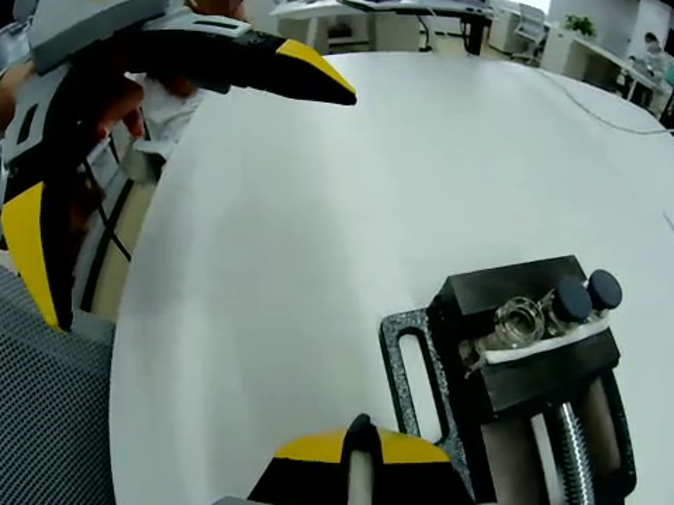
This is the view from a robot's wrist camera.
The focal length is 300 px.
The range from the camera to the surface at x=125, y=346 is 16 centimetres.
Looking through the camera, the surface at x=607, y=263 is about 16 centimetres away.
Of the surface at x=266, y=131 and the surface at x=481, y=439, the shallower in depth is the surface at x=481, y=439.
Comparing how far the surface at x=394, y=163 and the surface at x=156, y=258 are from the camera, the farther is the surface at x=394, y=163.
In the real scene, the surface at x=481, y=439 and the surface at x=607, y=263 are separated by 18 centimetres, point to point.
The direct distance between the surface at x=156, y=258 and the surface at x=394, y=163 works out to 20 centimetres.
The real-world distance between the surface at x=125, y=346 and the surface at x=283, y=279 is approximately 12 centimetres.
